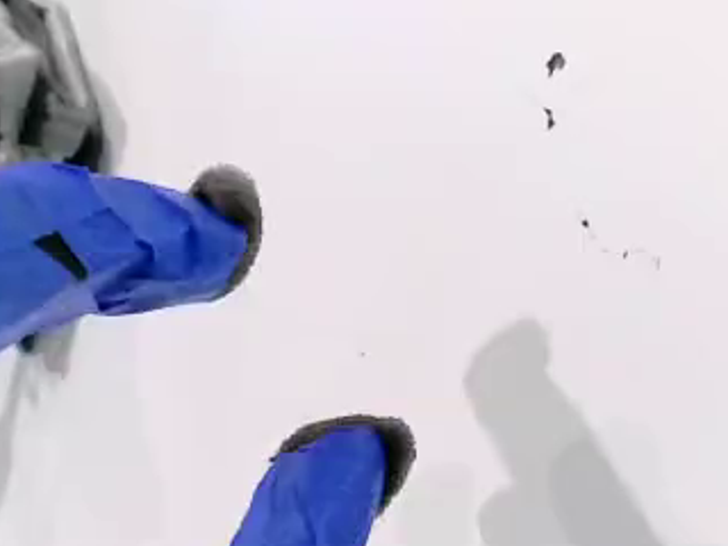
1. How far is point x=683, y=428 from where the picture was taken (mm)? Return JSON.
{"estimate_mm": 120}
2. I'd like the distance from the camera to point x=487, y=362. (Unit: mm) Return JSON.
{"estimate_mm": 155}
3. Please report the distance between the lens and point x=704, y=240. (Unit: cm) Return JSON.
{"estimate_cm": 12.1}
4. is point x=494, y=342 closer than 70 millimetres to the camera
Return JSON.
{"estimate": false}
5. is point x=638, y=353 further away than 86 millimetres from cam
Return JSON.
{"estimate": true}
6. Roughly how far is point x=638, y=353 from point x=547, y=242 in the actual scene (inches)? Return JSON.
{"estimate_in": 1.0}
